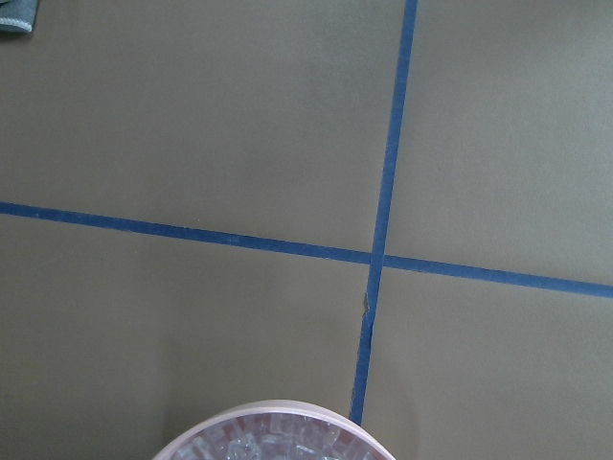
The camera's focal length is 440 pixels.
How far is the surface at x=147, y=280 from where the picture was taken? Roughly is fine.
0.37 m.

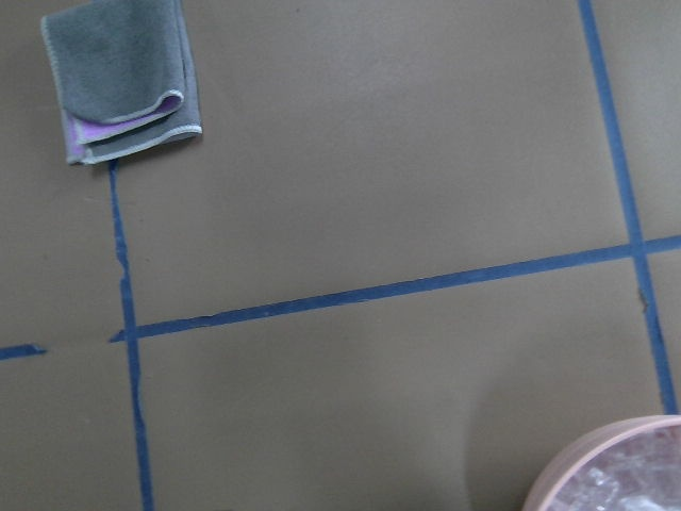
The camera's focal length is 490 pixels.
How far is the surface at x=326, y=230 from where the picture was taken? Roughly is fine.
0.40 m.

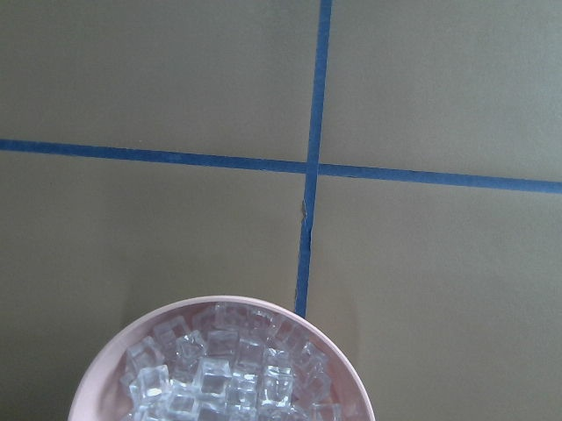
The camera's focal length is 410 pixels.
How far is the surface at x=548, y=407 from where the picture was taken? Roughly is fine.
0.36 m.

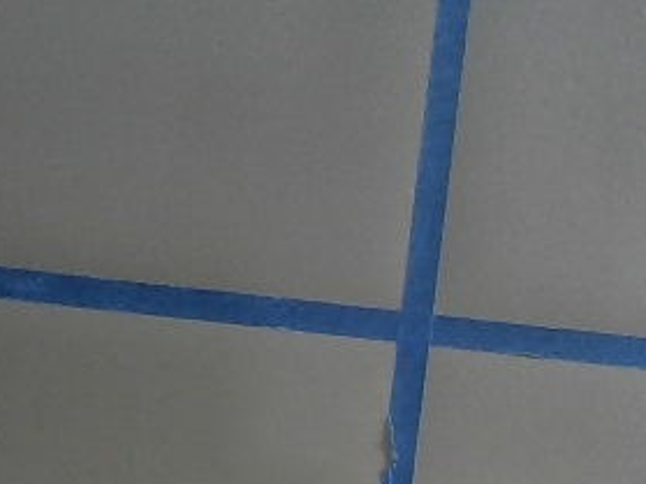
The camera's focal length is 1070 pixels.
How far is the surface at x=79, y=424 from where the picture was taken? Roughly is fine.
0.34 m.

